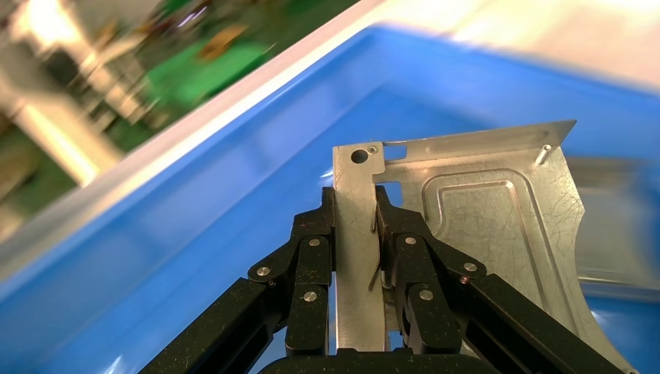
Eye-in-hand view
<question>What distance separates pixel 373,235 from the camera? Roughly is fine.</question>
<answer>15 centimeters.</answer>
